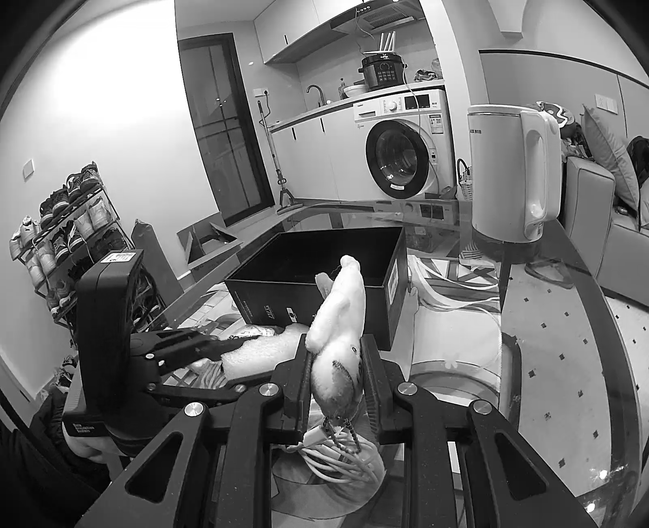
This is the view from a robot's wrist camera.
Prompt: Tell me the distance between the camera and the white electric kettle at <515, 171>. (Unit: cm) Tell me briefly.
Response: About 28 centimeters.

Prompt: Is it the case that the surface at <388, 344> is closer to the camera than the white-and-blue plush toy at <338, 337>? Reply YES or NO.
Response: NO

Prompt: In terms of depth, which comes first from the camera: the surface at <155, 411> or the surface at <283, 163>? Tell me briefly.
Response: It looks like the surface at <155, 411> is nearer.

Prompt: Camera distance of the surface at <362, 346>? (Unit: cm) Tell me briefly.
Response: Somewhere near 11 centimeters.

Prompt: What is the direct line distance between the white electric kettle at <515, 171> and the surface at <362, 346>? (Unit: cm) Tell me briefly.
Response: It comes to 37 centimeters.

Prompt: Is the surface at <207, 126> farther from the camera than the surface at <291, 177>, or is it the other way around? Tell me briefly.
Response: The surface at <291, 177> is farther.

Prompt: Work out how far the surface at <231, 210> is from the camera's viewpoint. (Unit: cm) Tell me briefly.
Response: Around 223 centimeters.

